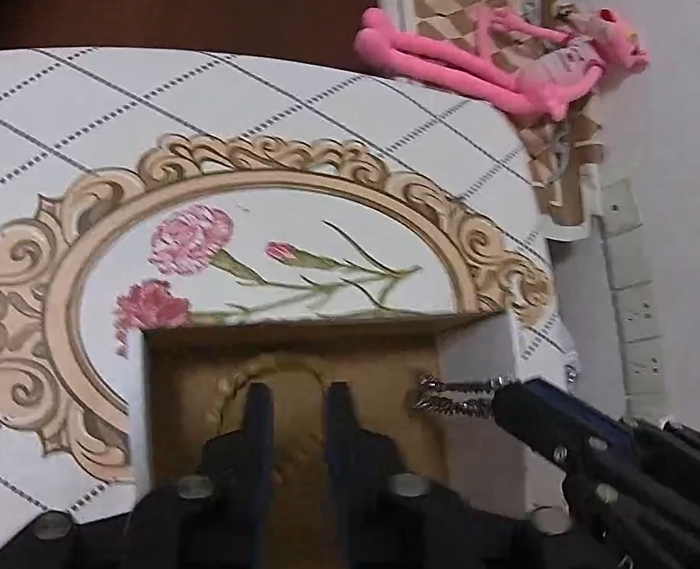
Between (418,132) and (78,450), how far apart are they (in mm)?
300

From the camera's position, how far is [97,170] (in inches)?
9.10

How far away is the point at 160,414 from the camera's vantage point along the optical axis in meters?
0.214

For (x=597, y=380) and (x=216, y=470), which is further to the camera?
(x=597, y=380)

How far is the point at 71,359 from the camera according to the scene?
20.5 centimetres

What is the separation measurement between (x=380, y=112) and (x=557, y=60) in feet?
1.693

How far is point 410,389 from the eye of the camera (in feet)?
0.893

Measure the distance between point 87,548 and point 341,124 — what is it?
0.288m

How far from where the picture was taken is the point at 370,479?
87 mm

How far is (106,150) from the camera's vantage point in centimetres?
23.6

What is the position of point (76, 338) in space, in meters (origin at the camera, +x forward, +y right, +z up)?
(0.208, -0.138, -0.029)

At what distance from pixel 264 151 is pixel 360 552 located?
0.246 meters

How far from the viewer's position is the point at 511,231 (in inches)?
13.35

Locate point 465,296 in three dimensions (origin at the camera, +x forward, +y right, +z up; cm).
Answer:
(30.7, 7.7, -0.8)

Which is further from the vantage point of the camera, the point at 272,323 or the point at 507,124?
the point at 507,124

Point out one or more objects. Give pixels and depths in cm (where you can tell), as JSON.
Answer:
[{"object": "open cardboard box", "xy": [486, 359], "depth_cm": 24.5}, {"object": "pink plush toy", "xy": [501, 58], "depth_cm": 74.5}, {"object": "gold rope chain", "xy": [238, 375]}]

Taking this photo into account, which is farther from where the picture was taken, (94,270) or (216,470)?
(94,270)

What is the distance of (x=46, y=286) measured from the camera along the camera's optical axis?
0.207m
